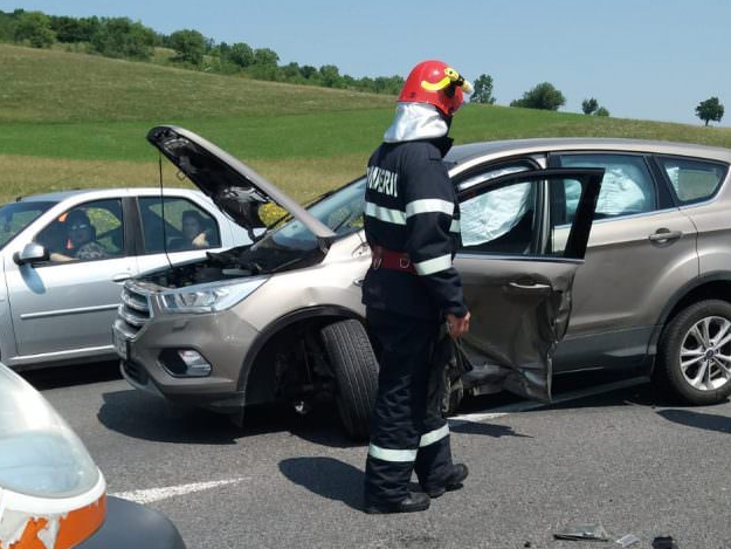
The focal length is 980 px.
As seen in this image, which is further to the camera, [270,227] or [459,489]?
[270,227]

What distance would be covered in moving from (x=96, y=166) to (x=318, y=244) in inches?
1353

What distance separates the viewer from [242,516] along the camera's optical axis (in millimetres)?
4663

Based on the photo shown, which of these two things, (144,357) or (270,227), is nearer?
(144,357)

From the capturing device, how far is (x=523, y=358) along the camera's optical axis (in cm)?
572

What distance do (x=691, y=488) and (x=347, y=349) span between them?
1974 mm

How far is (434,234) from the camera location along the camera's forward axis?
172 inches

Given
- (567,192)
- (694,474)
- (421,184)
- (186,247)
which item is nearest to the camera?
(421,184)

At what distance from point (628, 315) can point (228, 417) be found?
2.73m

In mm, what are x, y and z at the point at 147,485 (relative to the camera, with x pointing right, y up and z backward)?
(-1154, -1116, -5174)

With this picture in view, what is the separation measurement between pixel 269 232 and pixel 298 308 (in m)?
1.44

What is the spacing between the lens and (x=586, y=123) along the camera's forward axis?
62.4 metres

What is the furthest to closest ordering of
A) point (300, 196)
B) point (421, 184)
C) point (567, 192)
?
point (300, 196), point (567, 192), point (421, 184)

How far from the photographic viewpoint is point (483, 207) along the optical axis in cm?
610

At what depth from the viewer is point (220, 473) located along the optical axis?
5.36m

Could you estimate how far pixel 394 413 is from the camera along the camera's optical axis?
4632mm

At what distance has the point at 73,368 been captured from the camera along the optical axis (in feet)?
29.5

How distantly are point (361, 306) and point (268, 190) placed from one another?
0.96 m

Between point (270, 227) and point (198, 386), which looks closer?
point (198, 386)

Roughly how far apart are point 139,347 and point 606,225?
308 cm

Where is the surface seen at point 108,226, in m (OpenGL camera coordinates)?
(-2.23, 0.42, -8.44)

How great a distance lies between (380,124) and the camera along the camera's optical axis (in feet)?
205

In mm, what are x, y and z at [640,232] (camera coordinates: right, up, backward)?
(1816, 278, -6487)
